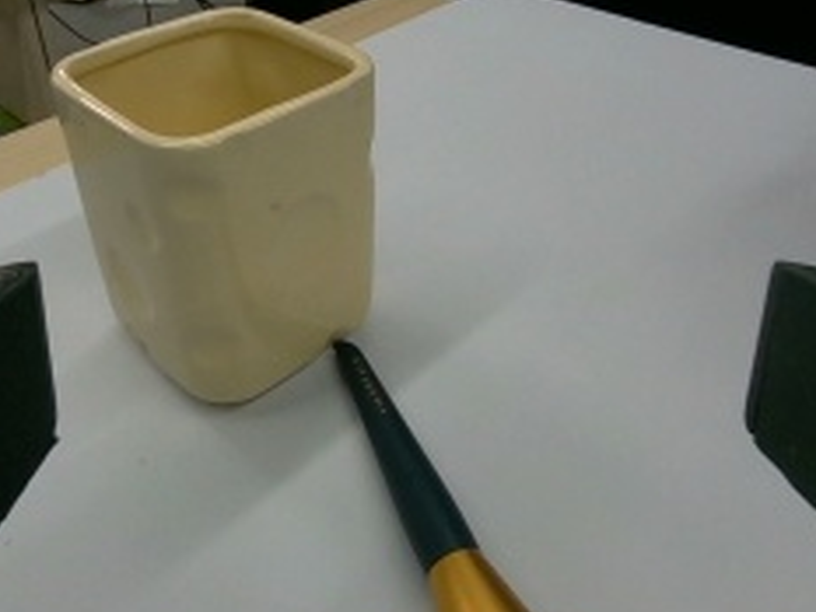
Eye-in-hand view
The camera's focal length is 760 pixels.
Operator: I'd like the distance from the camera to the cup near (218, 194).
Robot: Approximately 20.6 centimetres.
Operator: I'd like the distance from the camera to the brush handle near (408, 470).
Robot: Approximately 22.9 centimetres.
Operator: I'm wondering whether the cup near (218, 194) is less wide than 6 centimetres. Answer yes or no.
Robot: no
